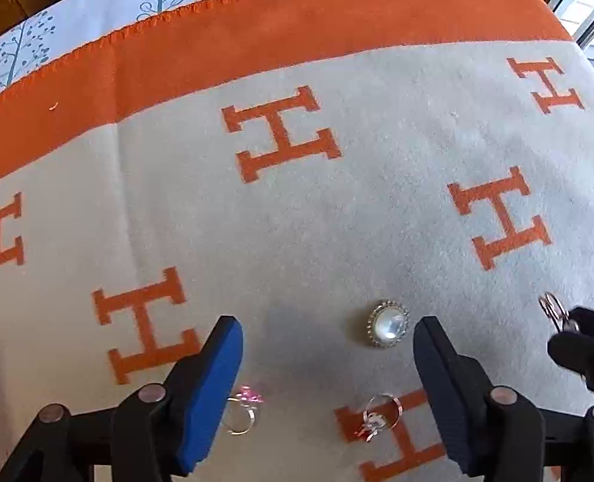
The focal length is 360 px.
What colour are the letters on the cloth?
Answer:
The letters are orange.
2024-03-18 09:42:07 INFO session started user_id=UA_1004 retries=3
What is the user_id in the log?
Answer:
It's UA_1004.
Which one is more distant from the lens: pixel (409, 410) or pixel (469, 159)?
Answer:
Probably pixel (469, 159).
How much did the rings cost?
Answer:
The photo can't show that.
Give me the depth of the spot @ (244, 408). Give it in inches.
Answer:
Roughly 5.4 inches from the viewpoint.
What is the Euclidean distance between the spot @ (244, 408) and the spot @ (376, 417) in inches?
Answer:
~2.2 inches
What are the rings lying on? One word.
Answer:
Blanket
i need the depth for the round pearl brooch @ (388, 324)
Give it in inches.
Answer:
It's about 5.7 inches away.
